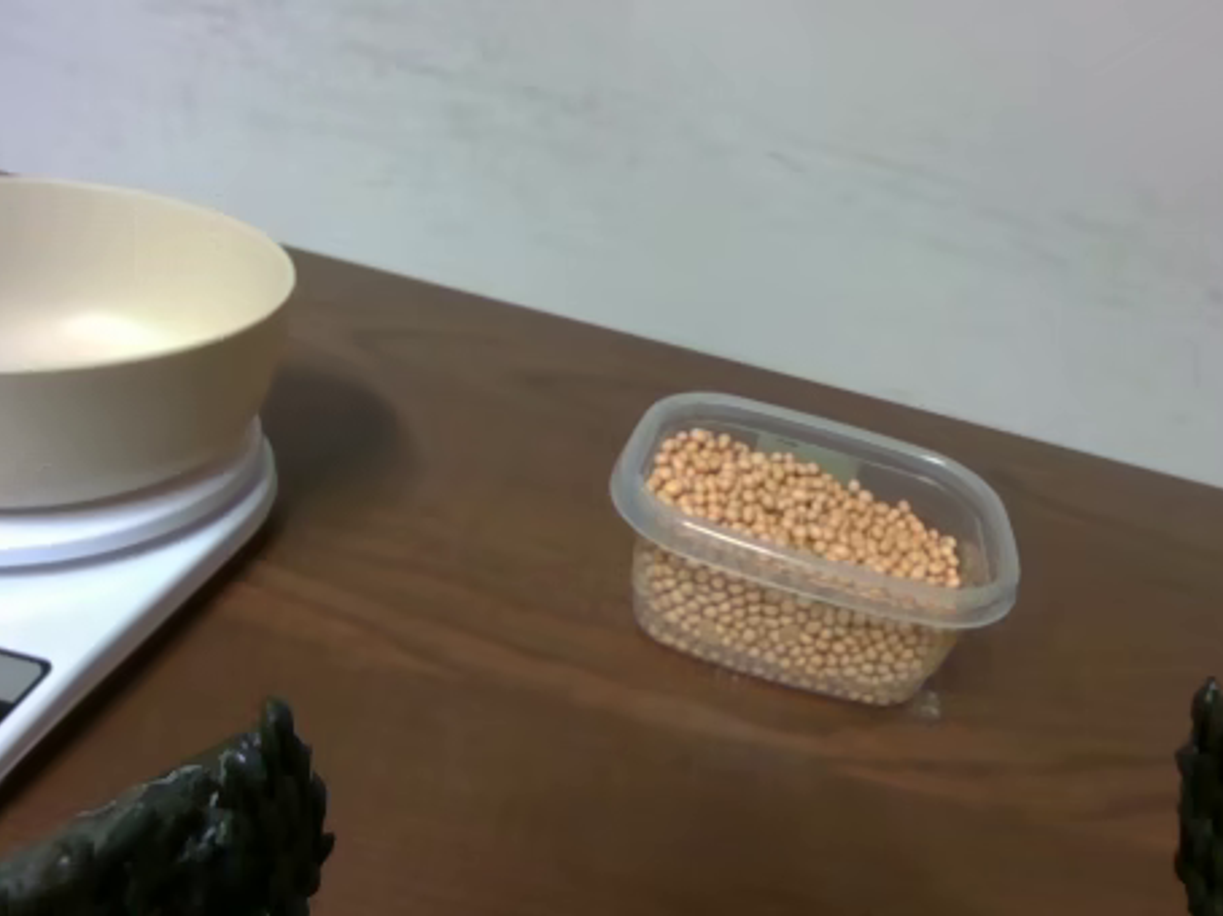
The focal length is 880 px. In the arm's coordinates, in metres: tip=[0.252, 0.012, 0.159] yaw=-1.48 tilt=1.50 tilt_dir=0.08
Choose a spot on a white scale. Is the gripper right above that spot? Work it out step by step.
White scale: at (25, 594)
Spot straight below the gripper: below the picture
Gap right in the picture ≈ -0.204 m
Gap up in the picture ≈ 0.158 m
Picture right, in the arm's axes = (cos(yaw), sin(yaw)) = (cos(-1.48), sin(-1.48)) = (0.091, -0.996)
Picture up, in the arm's axes = (-sin(yaw), cos(yaw)) = (0.996, 0.091)
Move = gap right * picture right + gap up * picture up = -0.204 * (0.091, -0.996) + 0.158 * (0.996, 0.091) = (0.139, 0.218) m
Target = tip + move = (0.252, 0.012) + (0.139, 0.218) = (0.391, 0.230) m
Distance to move = sqrt(0.139^2 + 0.218^2) = 0.259 m
Lined up (within 0.02 m)? 0.259 >= 0.02, so no
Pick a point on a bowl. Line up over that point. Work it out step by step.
Bowl: at (79, 297)
Spot straight below the gripper: below the picture
Gap right in the picture ≈ -0.261 m
Gap up in the picture ≈ 0.284 m
Picture right, in the arm's axes = (cos(yaw), sin(yaw)) = (cos(-1.48), sin(-1.48)) = (0.091, -0.996)
Picture up, in the arm's axes = (-sin(yaw), cos(yaw)) = (0.996, 0.091)
Move = gap right * picture right + gap up * picture up = -0.261 * (0.091, -0.996) + 0.284 * (0.996, 0.091) = (0.259, 0.286) m
Target = tip + move = (0.252, 0.012) + (0.259, 0.286) = (0.511, 0.298) m
Distance to move = sqrt(0.259^2 + 0.286^2) = 0.386 m
Already lined up (within 0.02 m)? 0.386 >= 0.02, so no
